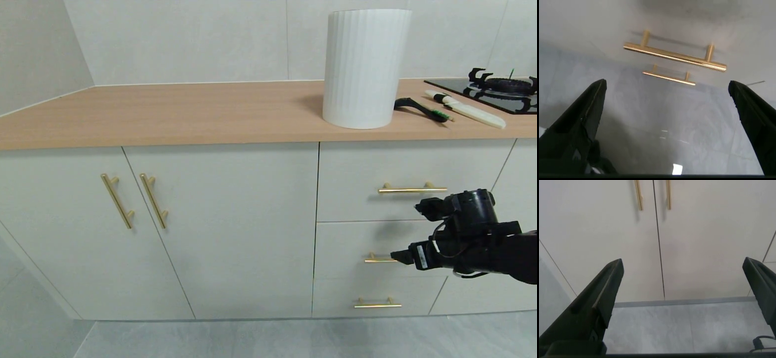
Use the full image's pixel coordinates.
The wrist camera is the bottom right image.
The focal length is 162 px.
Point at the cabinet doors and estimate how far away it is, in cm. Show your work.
Position in the image: (712, 239)
Opposite edges: (660, 239), (770, 239)
Size in the image = 770 - 660 = 110 px
True size: about 40.1 cm
Depth = focal length * true size / size in the image = 162 * 40.1 / 110 = 59.1 cm
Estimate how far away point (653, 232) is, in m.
0.557
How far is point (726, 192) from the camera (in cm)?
47.3
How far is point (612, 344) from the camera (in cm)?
75.9
